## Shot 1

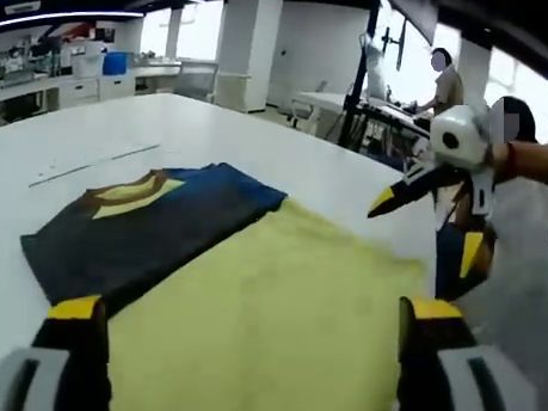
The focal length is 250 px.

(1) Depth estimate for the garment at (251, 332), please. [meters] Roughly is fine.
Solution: 0.20 m
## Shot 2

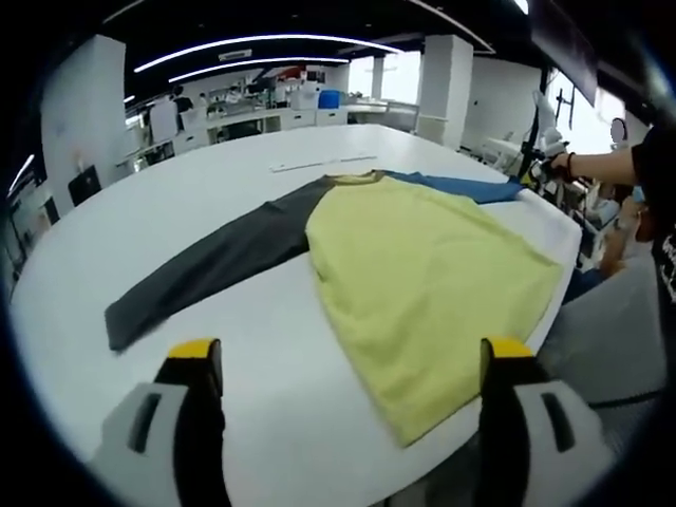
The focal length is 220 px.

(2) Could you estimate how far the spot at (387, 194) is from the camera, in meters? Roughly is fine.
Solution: 0.40 m
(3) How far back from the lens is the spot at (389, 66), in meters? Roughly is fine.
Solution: 4.68 m
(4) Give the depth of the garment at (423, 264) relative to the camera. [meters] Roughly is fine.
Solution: 0.26 m
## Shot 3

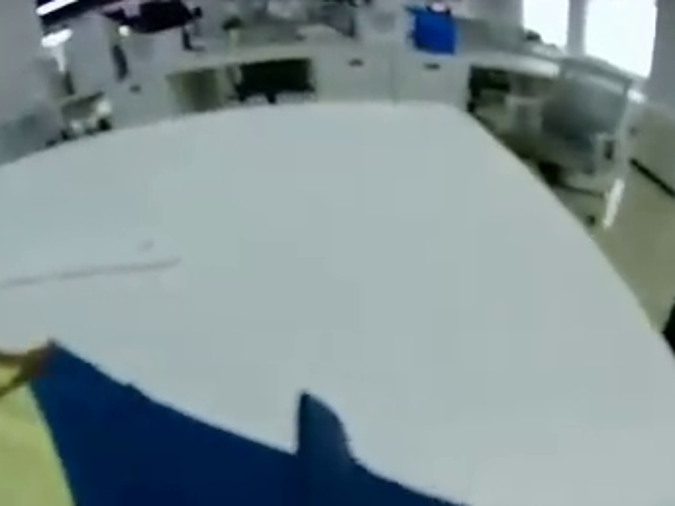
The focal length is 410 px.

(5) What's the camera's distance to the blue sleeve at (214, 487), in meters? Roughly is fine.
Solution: 0.19 m
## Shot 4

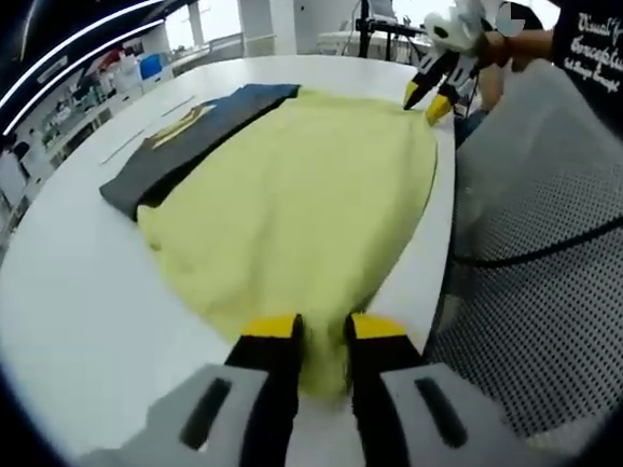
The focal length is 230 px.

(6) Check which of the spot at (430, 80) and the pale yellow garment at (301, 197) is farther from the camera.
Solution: the spot at (430, 80)
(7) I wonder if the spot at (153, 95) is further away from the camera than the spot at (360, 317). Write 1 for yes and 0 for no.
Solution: 1
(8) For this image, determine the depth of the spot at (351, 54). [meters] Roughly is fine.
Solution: 1.91 m
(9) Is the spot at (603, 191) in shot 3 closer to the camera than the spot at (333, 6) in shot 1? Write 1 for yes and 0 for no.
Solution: 1
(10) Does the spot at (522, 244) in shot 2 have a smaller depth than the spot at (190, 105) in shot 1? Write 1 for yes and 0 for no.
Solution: 1
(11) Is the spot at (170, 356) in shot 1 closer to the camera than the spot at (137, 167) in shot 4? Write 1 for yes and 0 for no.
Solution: 1
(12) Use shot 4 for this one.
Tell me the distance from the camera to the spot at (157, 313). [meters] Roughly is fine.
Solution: 0.13 m
